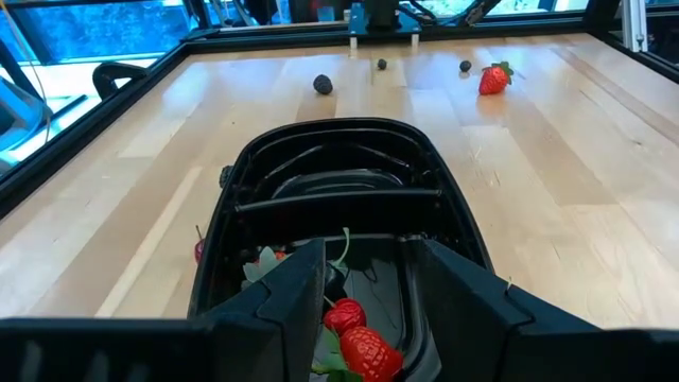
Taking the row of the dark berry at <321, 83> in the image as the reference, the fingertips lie below it.
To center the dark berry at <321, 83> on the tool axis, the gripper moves 4 cm to the left and 4 cm up.
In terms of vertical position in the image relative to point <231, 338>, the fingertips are further up.
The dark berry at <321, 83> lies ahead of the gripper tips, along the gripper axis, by 38 cm.
